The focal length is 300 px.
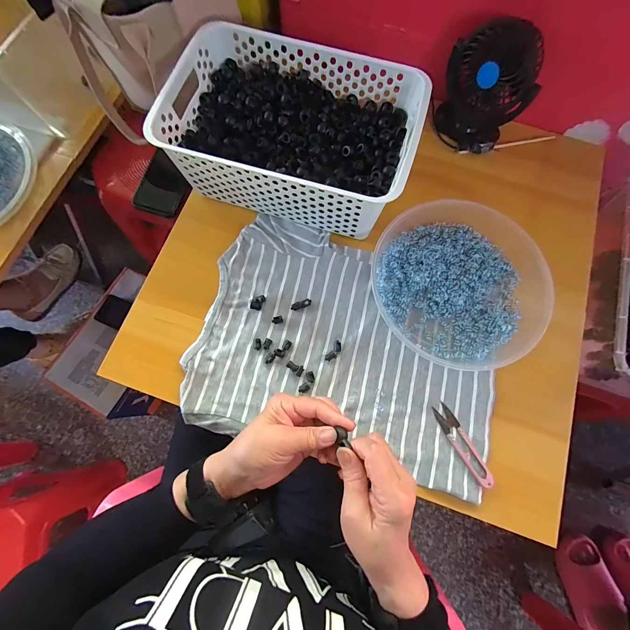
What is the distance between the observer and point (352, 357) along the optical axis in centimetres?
39.5

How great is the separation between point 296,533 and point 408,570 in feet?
0.595

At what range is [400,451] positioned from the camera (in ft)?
1.205

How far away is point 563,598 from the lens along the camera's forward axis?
77.3 cm

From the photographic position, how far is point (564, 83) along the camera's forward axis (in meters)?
0.602

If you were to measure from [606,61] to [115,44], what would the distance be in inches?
31.80

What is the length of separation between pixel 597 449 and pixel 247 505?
1073mm

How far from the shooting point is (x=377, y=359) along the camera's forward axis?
1.301ft

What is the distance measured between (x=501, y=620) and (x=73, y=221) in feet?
4.938

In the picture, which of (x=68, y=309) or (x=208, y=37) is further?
(x=68, y=309)

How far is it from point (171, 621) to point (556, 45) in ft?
3.285

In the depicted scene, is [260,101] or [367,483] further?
[260,101]

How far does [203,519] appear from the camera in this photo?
11.72 inches

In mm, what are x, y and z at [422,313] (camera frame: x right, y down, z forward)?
(144, -2, 403)

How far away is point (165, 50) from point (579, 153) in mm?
629

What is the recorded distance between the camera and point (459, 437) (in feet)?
1.220

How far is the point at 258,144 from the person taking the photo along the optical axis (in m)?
0.399

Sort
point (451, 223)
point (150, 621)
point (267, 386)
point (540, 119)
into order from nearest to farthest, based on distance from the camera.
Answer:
point (150, 621) < point (267, 386) < point (451, 223) < point (540, 119)

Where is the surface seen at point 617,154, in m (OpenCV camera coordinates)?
(0.543, -0.288, 0.539)

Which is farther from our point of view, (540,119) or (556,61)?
(540,119)

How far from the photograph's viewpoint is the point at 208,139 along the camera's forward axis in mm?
402

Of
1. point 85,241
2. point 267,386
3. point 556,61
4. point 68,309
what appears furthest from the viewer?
point 68,309

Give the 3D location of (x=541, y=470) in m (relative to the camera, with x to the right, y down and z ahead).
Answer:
(0.288, 0.199, 0.384)
